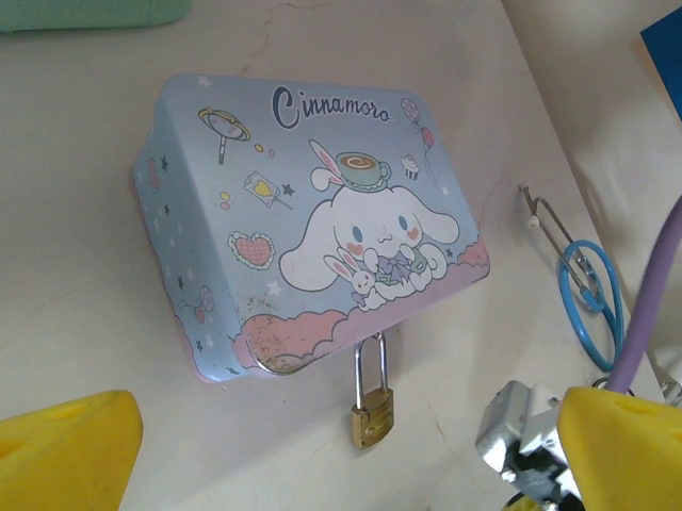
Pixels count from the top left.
1. Can you estimate how long the blue cartoon tin is in millimeters? Answer in a sentence.
It comes to about 183 mm.
2. Looking at the blue cartoon tin, how wide is it in millimeters? Tell me briefly.
127 mm or so.
3. What's the camera's distance to the padlock in millimeters? Tell me briefly.
Looks like 239 mm.
